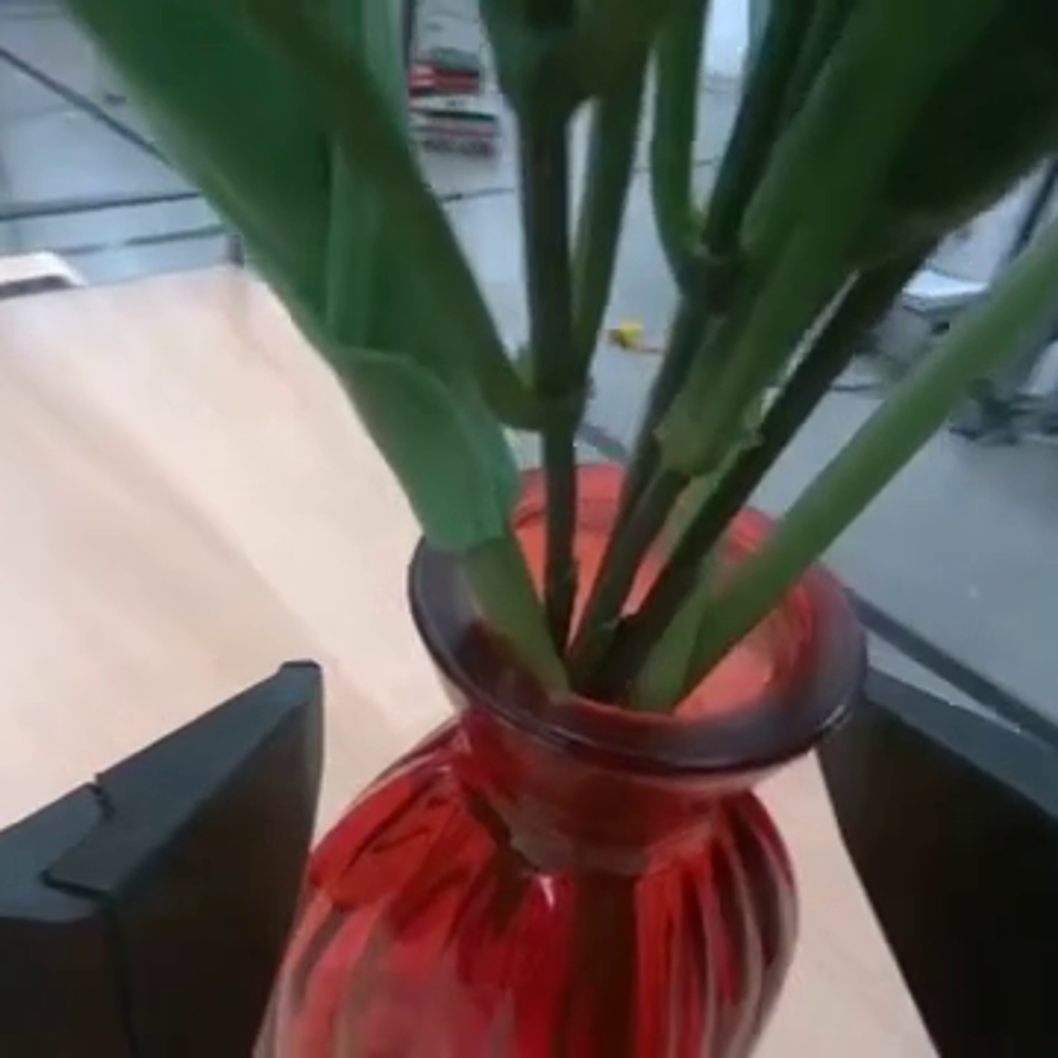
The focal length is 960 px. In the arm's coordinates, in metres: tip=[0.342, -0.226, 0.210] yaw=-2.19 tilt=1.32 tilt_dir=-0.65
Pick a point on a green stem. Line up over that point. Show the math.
Green stem: pixel (794, 539)
Where the gripper would land: (477, 1046)
Error right in the picture ≈ 0.012 m
Error up in the picture ≈ -0.012 m, after correcting for the viewing angle (in raw pixels, the point is above the landing spot)
Picture right, in the arm's axes = (cos(yaw), sin(yaw)) = (cos(-2.19), sin(-2.19)) = (-0.580, -0.814)
Picture up, in the arm's axes = (-sin(yaw), cos(yaw)) = (0.814, -0.580)
Move = error right · picture right + error up · picture up = 0.012 · (-0.580, -0.814) + (-0.012) · (0.814, -0.580) = (-0.017, -0.003) m
New position = tip + move = (0.342, -0.226) + (-0.017, -0.003) = (0.325, -0.229) m
Length of the move = √((-0.017)² + (-0.003)²) = 0.017 m
Lined up before the move (within 0.02 m)? 0.017 < 0.02, so yes
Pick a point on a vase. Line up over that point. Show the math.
Vase: pixel (548, 912)
Where the gripper would land: (477, 1046)
Error right in the picture ≈ -0.003 m
Error up in the picture ≈ -0.025 m, after correcting for the viewing angle (in raw pixels, the point is above the landing spot)
Picture right, in the arm's axes = (cos(yaw), sin(yaw)) = (cos(-2.19), sin(-2.19)) = (-0.580, -0.814)
Picture up, in the arm's axes = (-sin(yaw), cos(yaw)) = (0.814, -0.580)
Move = error right · picture right + error up · picture up = -0.003 · (-0.580, -0.814) + (-0.025) · (0.814, -0.580) = (-0.019, 0.017) m
New position = tip + move = (0.342, -0.226) + (-0.019, 0.017) = (0.323, -0.209) m
Length of the move = √((-0.019)² + 0.017²) = 0.025 m
Lined up before the move (within 0.02 m)? 0.025 ≥ 0.02, so no
